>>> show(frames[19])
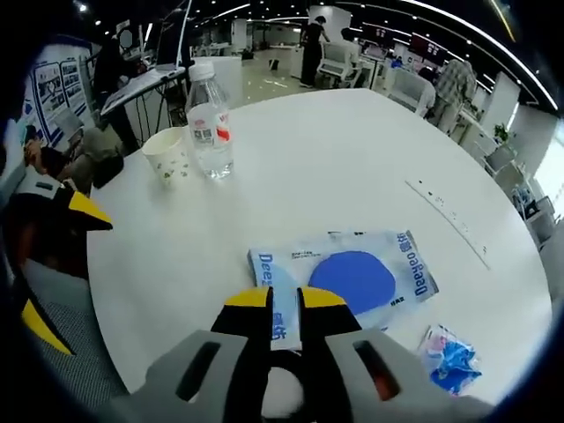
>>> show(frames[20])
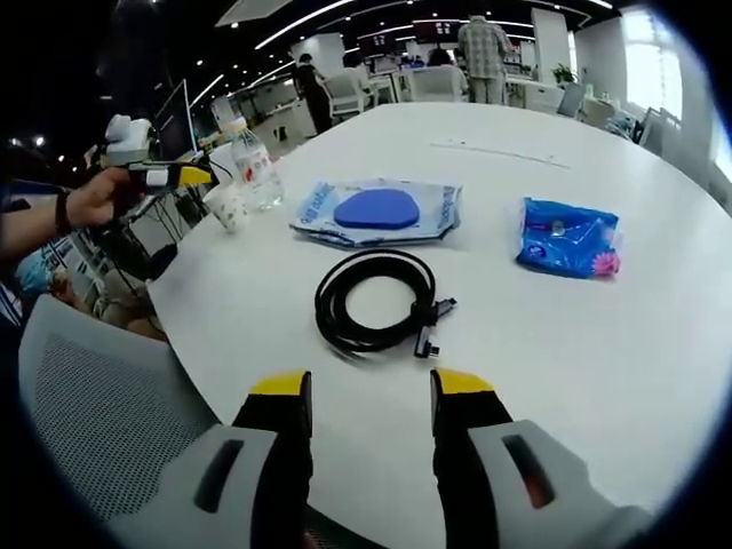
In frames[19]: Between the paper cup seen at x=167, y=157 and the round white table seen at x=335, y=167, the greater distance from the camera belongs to the round white table.
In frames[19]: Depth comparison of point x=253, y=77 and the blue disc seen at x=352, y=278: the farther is point x=253, y=77.
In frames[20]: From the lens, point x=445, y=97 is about 72.9 inches away.
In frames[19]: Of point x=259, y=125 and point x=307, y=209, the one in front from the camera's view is point x=307, y=209.
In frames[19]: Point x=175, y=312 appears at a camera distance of 6.0 inches.
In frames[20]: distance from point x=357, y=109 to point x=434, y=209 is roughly 109.0 inches
